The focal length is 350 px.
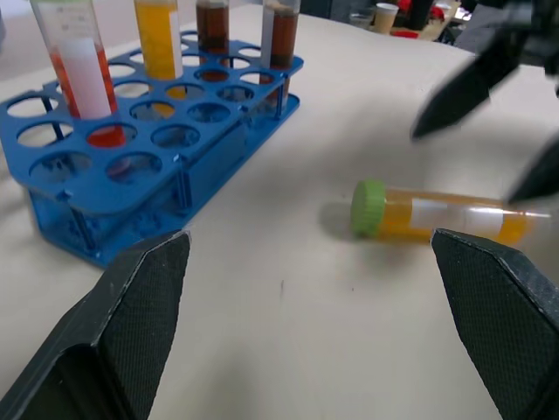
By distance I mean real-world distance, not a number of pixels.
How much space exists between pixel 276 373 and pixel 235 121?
15.1 centimetres

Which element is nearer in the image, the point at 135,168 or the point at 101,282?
the point at 101,282

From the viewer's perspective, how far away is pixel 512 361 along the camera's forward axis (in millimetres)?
67

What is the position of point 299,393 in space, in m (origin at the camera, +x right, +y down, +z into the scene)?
(0.008, 0.075, 0.140)

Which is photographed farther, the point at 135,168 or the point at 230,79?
the point at 230,79

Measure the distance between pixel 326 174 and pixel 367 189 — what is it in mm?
65

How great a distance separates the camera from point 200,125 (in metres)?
0.213

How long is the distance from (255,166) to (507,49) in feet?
0.559

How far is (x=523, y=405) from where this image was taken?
0.209 feet

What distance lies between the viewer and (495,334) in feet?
0.236

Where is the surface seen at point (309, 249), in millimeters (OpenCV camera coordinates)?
(18, 23, 203)

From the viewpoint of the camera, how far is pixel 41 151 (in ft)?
0.598

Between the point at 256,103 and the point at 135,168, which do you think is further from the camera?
the point at 256,103

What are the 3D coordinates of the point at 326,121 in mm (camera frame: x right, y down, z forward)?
(44, -83, 324)

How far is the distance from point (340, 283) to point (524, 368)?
4.87 inches

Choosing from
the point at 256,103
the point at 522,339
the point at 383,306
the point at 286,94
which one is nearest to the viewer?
the point at 522,339

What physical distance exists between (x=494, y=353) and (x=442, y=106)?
16.7cm

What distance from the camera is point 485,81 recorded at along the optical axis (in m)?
0.200

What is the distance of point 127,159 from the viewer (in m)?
0.189

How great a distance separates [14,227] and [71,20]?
0.119 m

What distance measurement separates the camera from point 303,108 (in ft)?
1.114

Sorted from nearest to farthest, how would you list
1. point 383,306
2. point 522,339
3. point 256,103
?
point 522,339
point 383,306
point 256,103

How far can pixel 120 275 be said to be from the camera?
68 mm
